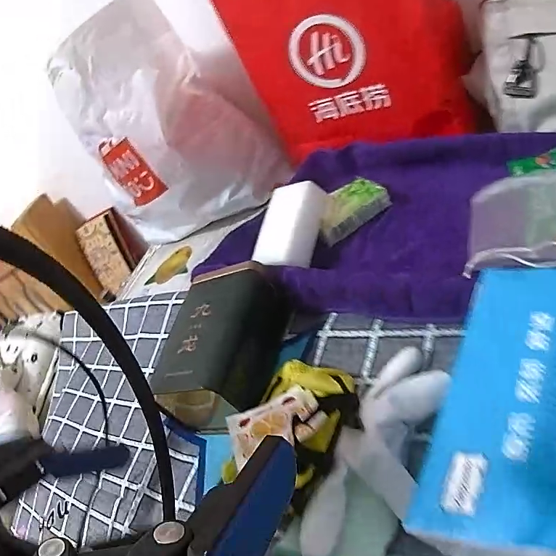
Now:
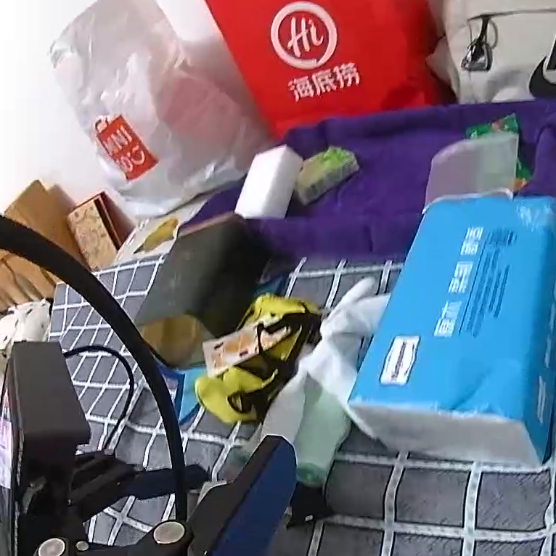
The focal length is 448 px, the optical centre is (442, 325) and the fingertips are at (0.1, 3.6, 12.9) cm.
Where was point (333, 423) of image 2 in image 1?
[380, 524]
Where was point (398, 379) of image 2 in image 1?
[464, 509]
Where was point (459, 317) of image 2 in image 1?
[528, 434]
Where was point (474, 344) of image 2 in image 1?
[548, 469]
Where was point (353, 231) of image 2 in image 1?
[390, 291]
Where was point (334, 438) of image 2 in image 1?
[382, 541]
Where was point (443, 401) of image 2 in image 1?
[514, 535]
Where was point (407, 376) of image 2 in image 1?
[475, 507]
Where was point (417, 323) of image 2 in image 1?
[482, 437]
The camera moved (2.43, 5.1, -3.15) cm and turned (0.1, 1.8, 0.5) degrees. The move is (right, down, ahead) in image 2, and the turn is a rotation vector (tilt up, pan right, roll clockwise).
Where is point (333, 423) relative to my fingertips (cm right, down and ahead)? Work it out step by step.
Same point in image 1: (380, 524)
Lens distortion: too large to triangulate
Estimated depth ≈ 25.8 cm
Right of the camera ≈ -6.5 cm
Down from the camera ≈ 5.9 cm
From the fingertips = (right, down, depth) − fingertips = (-6.5, 5.9, 25.8) − (0.1, 3.6, 12.9) = (-6.6, 2.3, 12.9) cm
Is that point where the fingertips would close? no
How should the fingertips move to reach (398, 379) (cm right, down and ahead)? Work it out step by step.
Same point in image 1: (464, 509)
Lens distortion: large, but it has little effect on this depth
Corrected for the turn = (464, 509) rotated by (-0.1, -1.8, -0.5) degrees = (452, 510)
Parallax in y = 510 − 379 = 131 px
Pixels from centre = 510 − 325 = 185 px
Depth = (focal length × move down − pixels from centre × move ahead) ÷ parallax = (448 × 5.1 − 185 × (-3.15)) ÷ 131 = (2284.8 − (-582.75)) ÷ 131 = 2867.55 ÷ 131 = 21.9 cm
Right of the camera = (x − centre x) × depth ÷ focal length = (398 − 442) × 21.9 ÷ 448 = -2.2 cm
Down from the camera = (y − centre y) × depth ÷ focal length = (379 − 325) × 21.9 ÷ 448 = 2.6 cm
From the fingertips = (right, down, depth) − fingertips = (-2.2, 2.6, 21.9) − (0.1, 3.6, 12.9) = (-2.3, -1.0, 9.0) cm
Is that point where the fingertips would close? no
